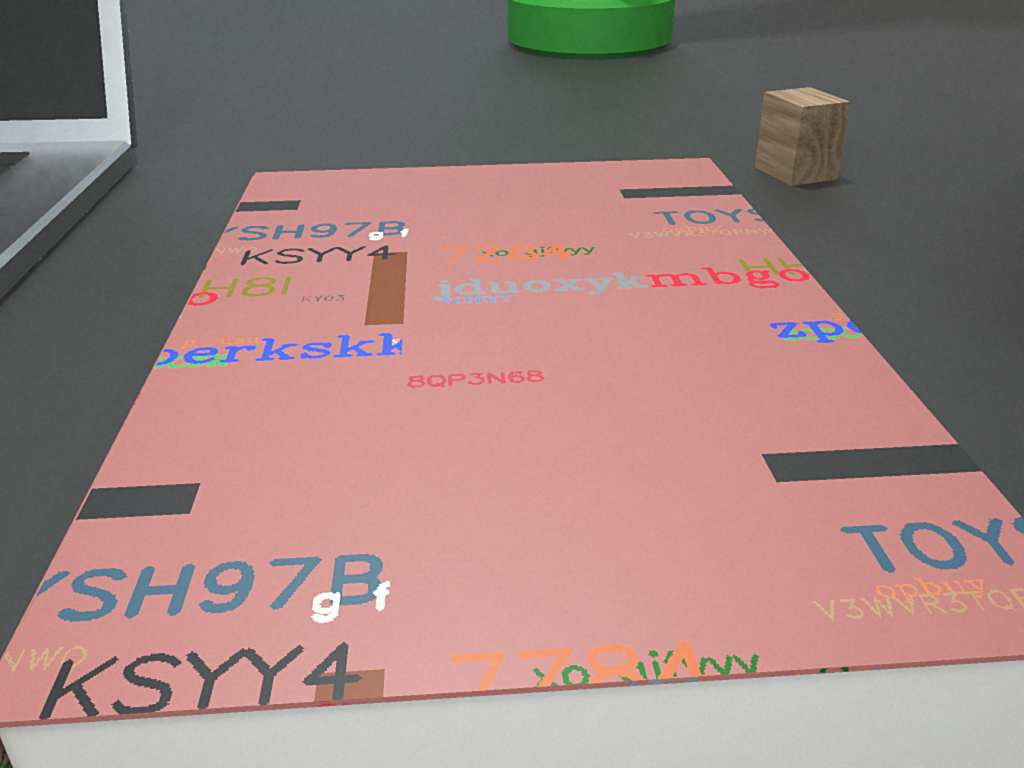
Input: Next: the spot at pixel [836, 286] or the block near [801, 135], which is closer to the camera?
Output: the spot at pixel [836, 286]
Input: Give me the range from the camera to the spot at pixel [873, 301].
Output: 29cm
Input: What's nearer the camera in this picture, the spot at pixel [355, 68] or the spot at pixel [272, 675]?
Output: the spot at pixel [272, 675]
Input: Work out how far the spot at pixel [923, 425] is from the camera's viewpoint.
Output: 17cm
Input: Compared with the spot at pixel [322, 388], is the spot at pixel [385, 298] farther from the camera? True or false?
Output: true
